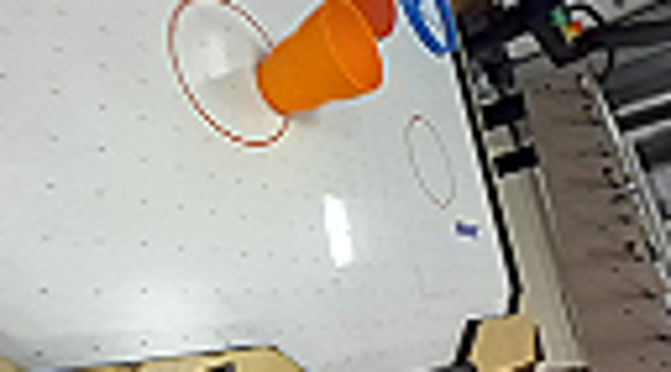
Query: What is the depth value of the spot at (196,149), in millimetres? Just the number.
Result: 309
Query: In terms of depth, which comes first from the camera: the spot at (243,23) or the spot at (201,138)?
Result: spot at (201,138)
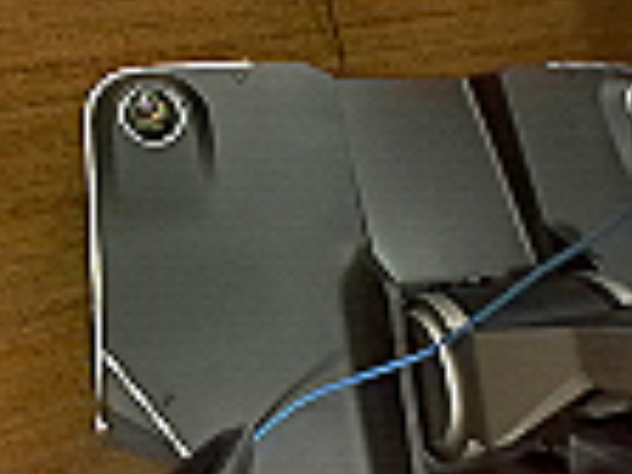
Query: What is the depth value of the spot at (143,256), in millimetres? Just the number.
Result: 415
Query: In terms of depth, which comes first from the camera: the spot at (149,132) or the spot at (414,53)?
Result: spot at (149,132)
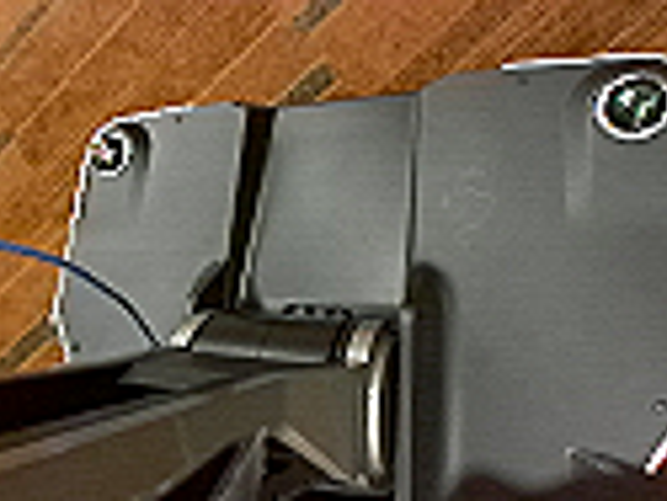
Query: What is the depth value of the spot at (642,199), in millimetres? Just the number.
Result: 373
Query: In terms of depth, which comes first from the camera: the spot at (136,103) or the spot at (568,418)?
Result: spot at (568,418)
